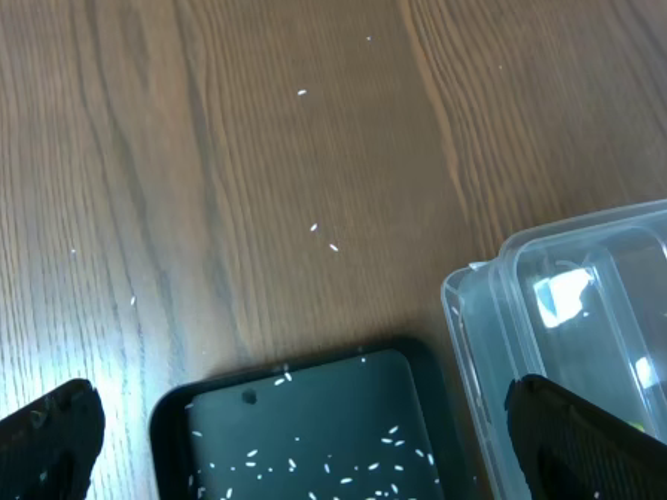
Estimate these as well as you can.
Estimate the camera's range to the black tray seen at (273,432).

0.327 m

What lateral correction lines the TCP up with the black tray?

0.019 m to the left

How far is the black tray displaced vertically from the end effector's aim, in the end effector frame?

0.193 m down

